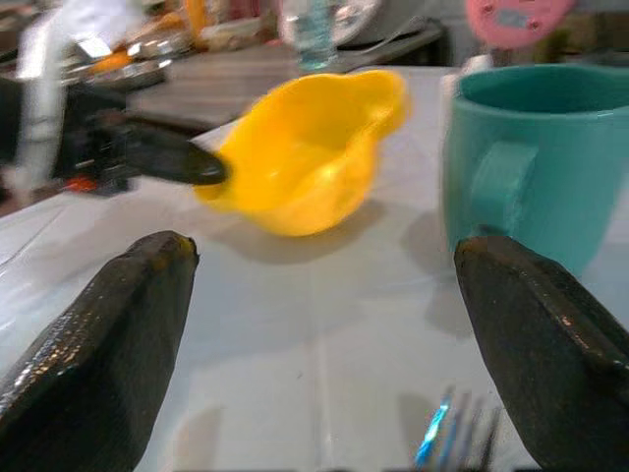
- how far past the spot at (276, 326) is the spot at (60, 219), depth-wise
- 5.4 inches
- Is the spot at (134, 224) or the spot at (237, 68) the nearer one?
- The spot at (134, 224)
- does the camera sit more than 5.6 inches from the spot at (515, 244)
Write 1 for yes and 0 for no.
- 0
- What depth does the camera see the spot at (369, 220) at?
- 10.8 inches
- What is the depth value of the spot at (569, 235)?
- 6.3 inches
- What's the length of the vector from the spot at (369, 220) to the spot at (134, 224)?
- 7.3 inches
